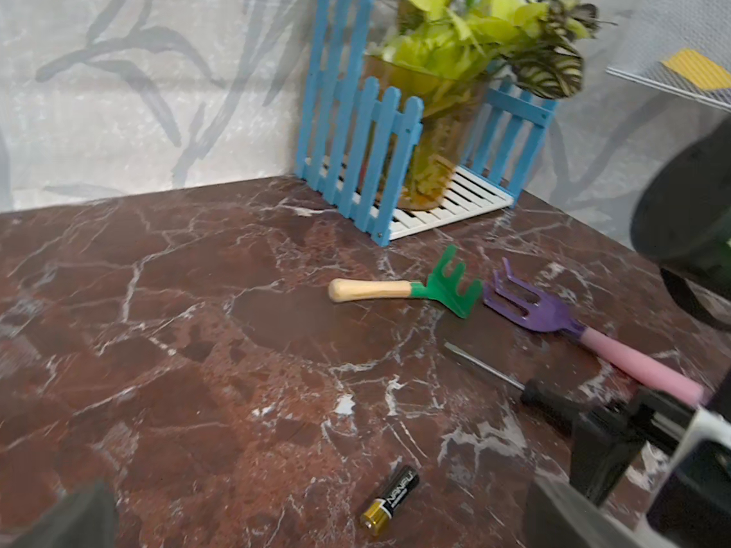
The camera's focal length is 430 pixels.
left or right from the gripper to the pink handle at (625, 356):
right
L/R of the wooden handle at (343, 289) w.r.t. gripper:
right
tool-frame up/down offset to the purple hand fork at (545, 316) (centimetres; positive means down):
17.7
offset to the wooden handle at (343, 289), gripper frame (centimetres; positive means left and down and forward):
(-2.5, 12.8, 30.3)
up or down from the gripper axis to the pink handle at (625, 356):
down
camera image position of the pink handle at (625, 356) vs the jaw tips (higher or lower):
higher
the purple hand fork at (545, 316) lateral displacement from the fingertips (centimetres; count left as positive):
-24.7
